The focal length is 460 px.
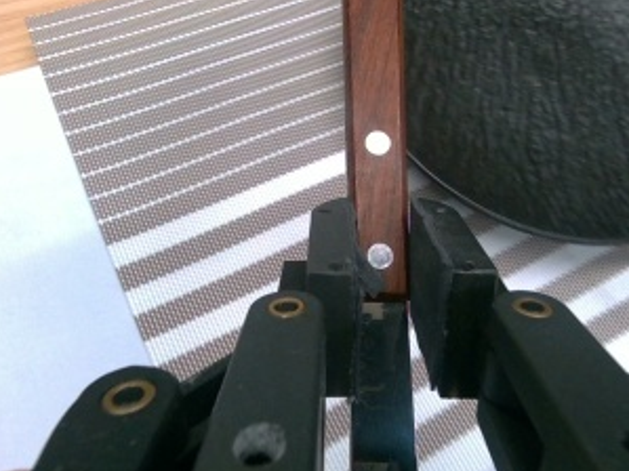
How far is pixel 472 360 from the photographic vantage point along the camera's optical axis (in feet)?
0.263

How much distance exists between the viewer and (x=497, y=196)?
0.649 ft

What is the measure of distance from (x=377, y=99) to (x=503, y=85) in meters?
0.169

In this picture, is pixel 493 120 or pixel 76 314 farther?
pixel 493 120

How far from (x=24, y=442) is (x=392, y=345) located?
0.501 feet

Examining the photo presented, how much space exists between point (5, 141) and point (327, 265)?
20.8 cm

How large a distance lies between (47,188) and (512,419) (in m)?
0.212

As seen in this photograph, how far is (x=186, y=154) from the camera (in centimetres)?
22.0

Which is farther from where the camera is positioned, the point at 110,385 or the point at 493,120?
the point at 493,120

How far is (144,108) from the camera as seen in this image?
0.229 m

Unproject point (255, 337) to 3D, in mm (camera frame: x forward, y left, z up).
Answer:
(67, 9, -15)

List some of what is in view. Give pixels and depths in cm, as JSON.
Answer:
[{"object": "black textured plate", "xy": [571, 106], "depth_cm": 23.3}, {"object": "handle", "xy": [373, 116], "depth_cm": 9.9}, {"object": "striped placemat", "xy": [207, 137], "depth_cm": 22.4}]

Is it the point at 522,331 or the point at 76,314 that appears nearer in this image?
the point at 522,331

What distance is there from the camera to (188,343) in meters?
0.187

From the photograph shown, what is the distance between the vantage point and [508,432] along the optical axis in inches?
2.74

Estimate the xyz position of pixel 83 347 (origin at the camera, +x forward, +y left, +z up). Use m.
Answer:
(0.184, 0.091, -0.044)

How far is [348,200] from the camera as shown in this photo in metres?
0.101

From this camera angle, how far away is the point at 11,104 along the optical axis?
22.6 cm
